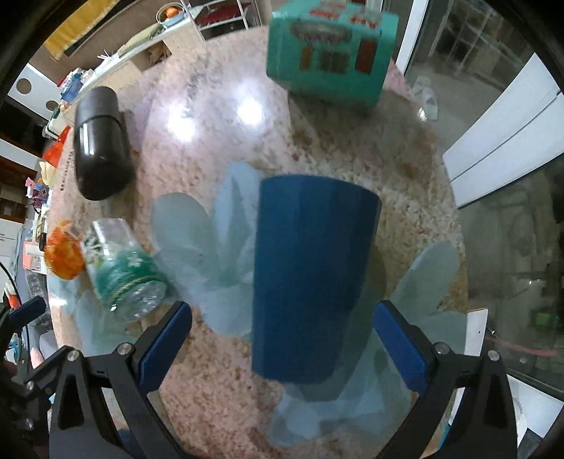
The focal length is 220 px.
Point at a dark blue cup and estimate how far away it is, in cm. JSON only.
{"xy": [316, 227], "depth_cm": 9.9}
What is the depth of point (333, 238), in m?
0.098
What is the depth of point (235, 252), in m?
0.174
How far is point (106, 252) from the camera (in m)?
0.129
